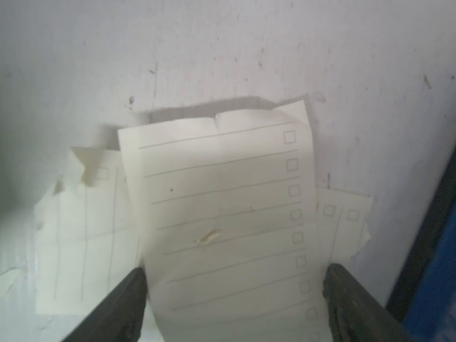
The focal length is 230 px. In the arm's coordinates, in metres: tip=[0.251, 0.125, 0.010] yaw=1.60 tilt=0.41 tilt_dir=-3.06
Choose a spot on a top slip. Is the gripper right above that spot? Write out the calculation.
Top slip: pixel (226, 209)
Spot straight below the gripper: (231, 277)
Error right in the image: about -0.002 m
Error up in the image: about 0.027 m
Image right, in the arm's axes = (cos(yaw), sin(yaw)) = (cos(1.60), sin(1.60)) = (-0.029, 1.000)
Image up, in the arm's axes = (-sin(yaw), cos(yaw)) = (-1.000, -0.029)
Move = error right * image right + error up * image up = -0.002 * (-0.029, 1.000) + 0.027 * (-1.000, -0.029) = (-0.027, -0.003) m
New position = tip + move = (0.251, 0.125) + (-0.027, -0.003) = (0.224, 0.122) m
Distance to move = sqrt((-0.027)^2 + (-0.003)^2) = 0.027 m
Lined up (within 0.02 m)? 0.027 >= 0.02, so no
